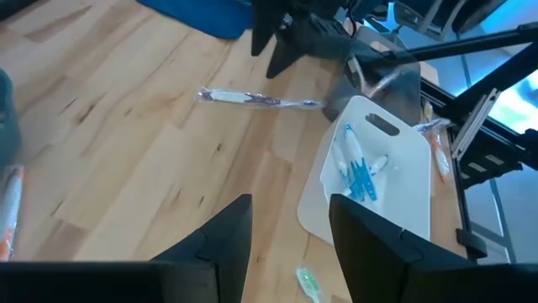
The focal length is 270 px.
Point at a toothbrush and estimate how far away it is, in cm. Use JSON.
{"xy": [359, 168], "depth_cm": 38.0}
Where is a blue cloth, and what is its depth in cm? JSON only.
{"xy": [219, 17], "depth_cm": 47.8}
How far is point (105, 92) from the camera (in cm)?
33.3
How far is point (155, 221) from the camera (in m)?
0.284
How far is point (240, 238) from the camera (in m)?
0.078
